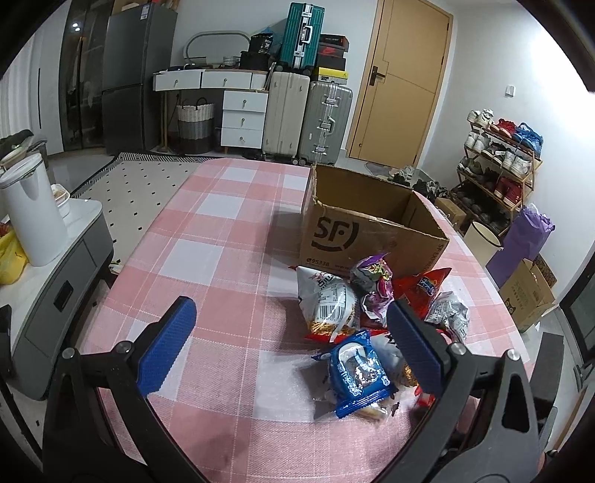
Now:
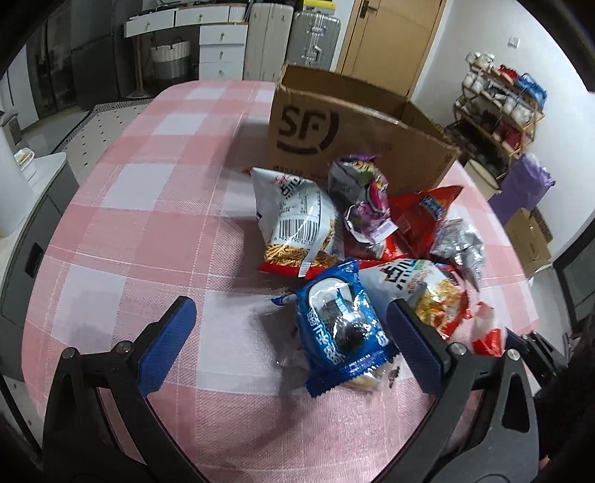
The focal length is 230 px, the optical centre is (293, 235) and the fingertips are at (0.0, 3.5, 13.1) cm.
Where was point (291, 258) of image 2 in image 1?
[327, 330]
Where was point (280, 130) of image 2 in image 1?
[315, 233]
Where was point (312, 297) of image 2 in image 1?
[340, 354]
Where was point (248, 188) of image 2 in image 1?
[288, 275]
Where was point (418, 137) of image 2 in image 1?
[417, 234]
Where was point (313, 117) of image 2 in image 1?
[340, 225]
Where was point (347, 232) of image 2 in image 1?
[362, 312]
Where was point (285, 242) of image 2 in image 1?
[323, 320]
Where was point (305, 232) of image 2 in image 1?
[336, 313]
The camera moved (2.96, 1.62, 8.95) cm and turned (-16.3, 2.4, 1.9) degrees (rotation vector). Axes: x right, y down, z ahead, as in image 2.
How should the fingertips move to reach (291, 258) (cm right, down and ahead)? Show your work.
Same point in image 1: (327, 330)
Lens distortion: too large to triangulate
Depth ~ 16.6 cm
Right of the camera = (x - centre x) * depth / focal length = (291 - 293) * 16.6 / 230 = -0.1 cm
Down from the camera = (y - centre y) * depth / focal length = (258 - 235) * 16.6 / 230 = 1.7 cm
From the fingertips = (right, down, depth) - fingertips = (-0.1, 1.7, 16.6) - (0.0, 3.5, 13.1) = (-0.1, -1.8, 3.5) cm
Between the fingers? no
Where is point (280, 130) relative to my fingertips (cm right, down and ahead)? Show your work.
Same point in image 1: (315, 233)
Lens distortion: too large to triangulate
Depth ~ 22.6 cm
Right of the camera ~ -1.3 cm
Down from the camera ~ -11.1 cm
From the fingertips = (right, down, depth) - fingertips = (-1.3, -11.1, 22.6) - (0.0, 3.5, 13.1) = (-1.3, -14.6, 9.5) cm
Between the fingers? no
